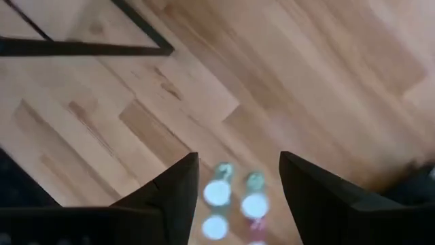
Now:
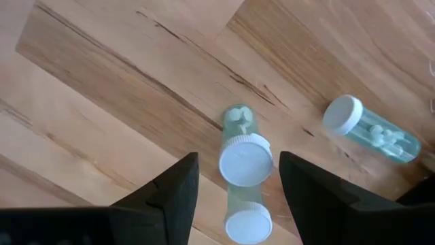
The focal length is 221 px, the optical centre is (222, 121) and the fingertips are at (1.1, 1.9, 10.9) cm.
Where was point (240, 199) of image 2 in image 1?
[211, 212]
